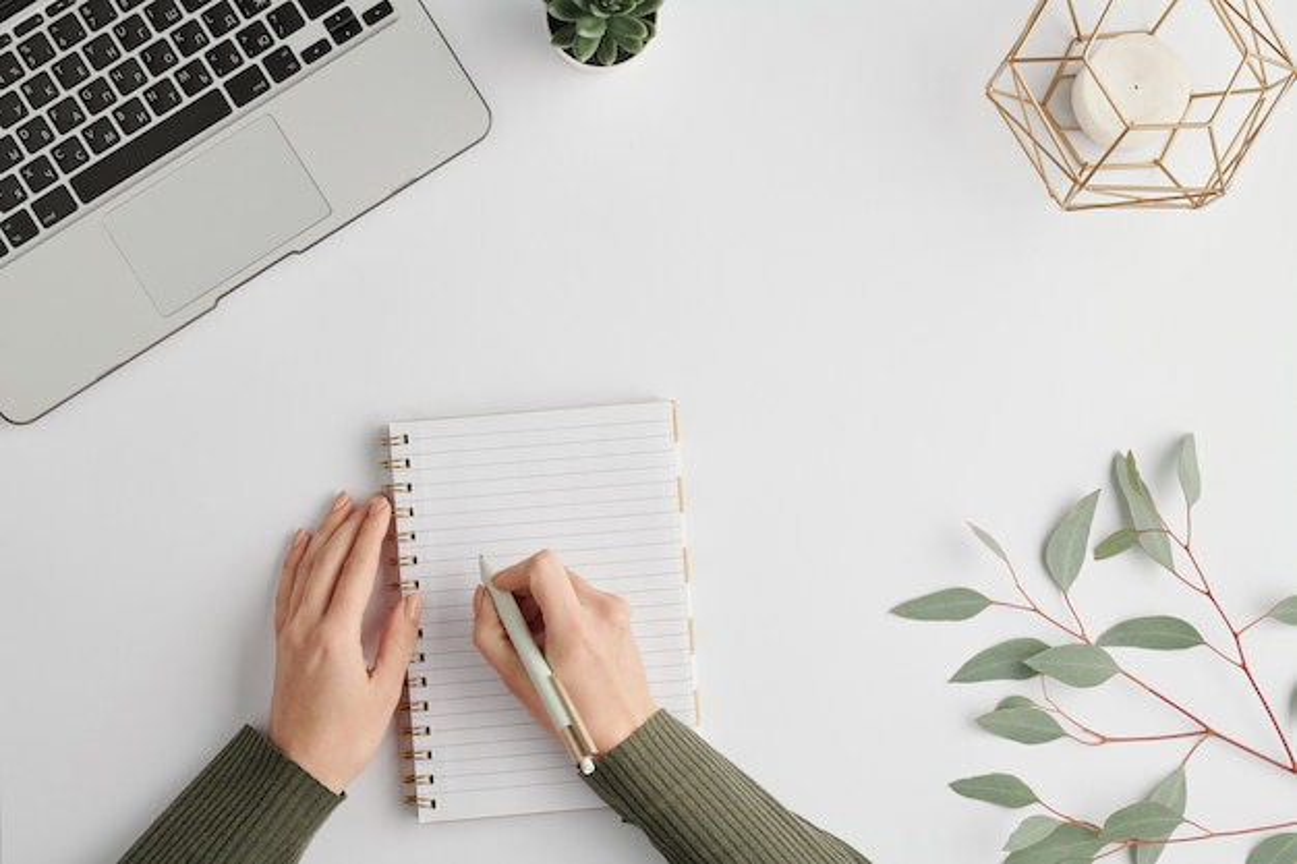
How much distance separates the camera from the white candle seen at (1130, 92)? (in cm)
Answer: Approx. 91.7 centimeters
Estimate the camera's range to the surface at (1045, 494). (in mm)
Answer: Approx. 956 millimeters
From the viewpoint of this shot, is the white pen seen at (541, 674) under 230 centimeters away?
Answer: Yes
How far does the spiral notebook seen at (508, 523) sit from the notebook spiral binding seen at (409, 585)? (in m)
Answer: Approx. 0.062 meters
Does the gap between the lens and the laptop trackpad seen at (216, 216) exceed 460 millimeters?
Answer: Yes
